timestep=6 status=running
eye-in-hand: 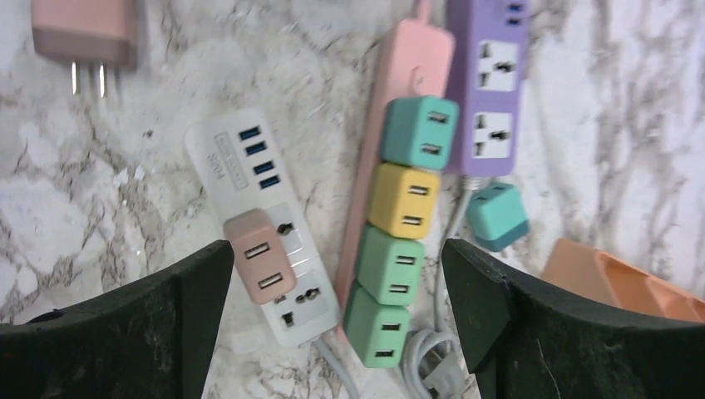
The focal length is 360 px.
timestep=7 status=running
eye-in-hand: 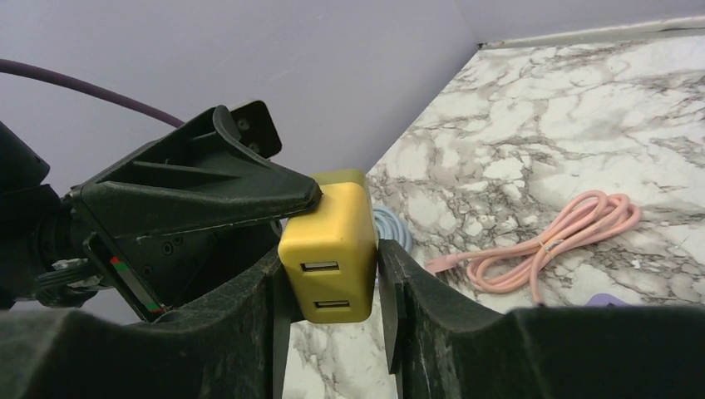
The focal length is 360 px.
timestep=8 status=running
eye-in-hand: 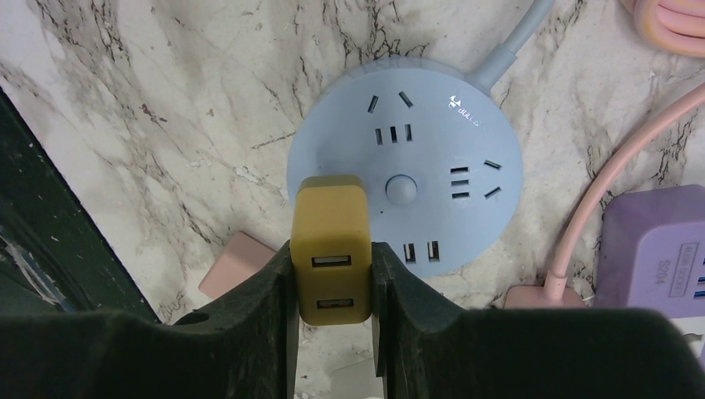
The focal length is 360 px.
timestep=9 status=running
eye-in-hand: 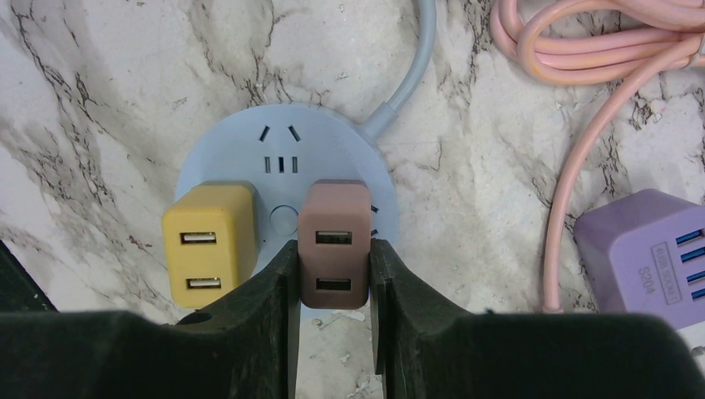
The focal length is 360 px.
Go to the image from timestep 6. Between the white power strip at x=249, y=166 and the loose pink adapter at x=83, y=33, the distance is ten centimetres.
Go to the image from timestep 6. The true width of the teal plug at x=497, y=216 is five centimetres.
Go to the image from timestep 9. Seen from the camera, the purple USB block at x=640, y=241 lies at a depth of seventeen centimetres.
